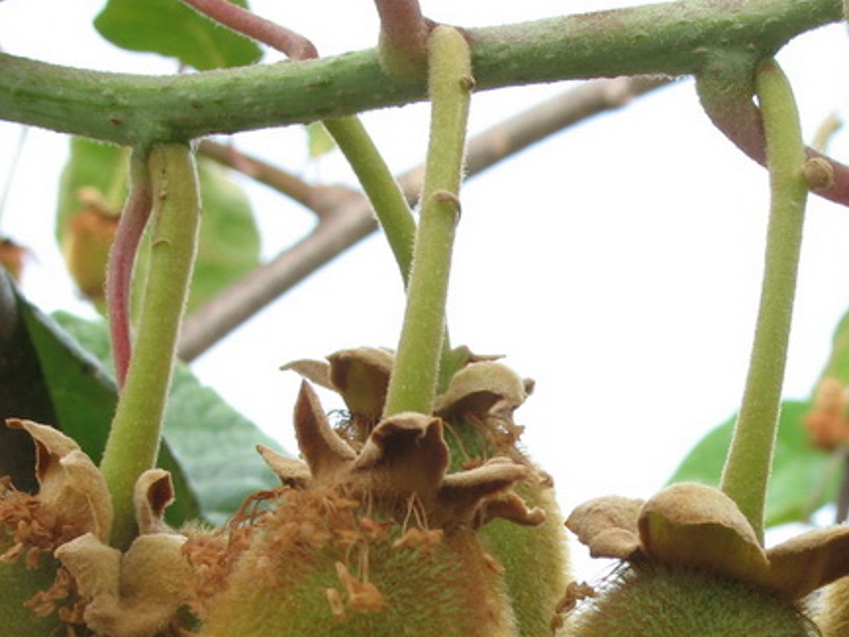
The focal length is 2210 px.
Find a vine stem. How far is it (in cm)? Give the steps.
Location: (773, 281)
Edges: (757, 536), (773, 65)
Apparent size = sqrt((773 - 757)^2 + (536 - 65)^2) = 471 px
True size ≈ 4.6 cm
Distance = focal length * true size / apparent size = 2210 * 4.6 / 471 = 21.6 cm
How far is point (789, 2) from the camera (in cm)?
22.5
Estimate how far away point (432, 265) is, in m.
0.21
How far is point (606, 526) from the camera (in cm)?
21.9
